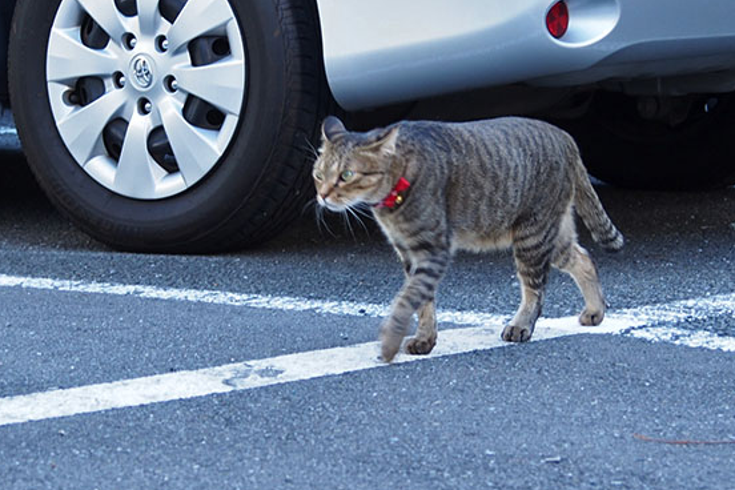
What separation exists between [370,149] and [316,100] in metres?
1.55

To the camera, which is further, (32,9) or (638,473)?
(32,9)

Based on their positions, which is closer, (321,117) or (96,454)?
(96,454)

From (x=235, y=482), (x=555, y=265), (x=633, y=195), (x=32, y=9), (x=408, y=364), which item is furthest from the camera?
(x=633, y=195)

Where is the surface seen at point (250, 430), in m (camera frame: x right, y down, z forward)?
(-0.24, 0.38, 4.89)

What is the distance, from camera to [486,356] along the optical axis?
6025 mm

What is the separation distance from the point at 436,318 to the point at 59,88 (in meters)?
2.41

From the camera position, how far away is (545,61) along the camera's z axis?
7155 mm

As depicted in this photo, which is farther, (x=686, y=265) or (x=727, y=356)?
(x=686, y=265)

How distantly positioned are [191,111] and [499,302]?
1.42 meters

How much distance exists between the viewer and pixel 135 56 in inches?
313

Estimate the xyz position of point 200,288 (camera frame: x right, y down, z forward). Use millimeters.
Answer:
(-519, 134, 7390)

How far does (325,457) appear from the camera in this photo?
4.63 meters

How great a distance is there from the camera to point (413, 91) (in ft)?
24.7

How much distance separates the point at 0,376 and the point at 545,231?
69.5 inches

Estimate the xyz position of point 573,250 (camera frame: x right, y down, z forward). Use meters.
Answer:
(0.60, 0.02, 6.93)

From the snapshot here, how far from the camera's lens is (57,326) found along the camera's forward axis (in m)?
6.51

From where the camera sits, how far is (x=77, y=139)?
822 cm

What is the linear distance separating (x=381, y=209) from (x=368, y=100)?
4.11 feet

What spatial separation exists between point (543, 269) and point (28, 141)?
99.3 inches

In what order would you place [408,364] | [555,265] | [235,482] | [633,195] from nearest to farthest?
[235,482]
[408,364]
[555,265]
[633,195]

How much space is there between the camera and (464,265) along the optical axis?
26.5ft

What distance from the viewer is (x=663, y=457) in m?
4.67
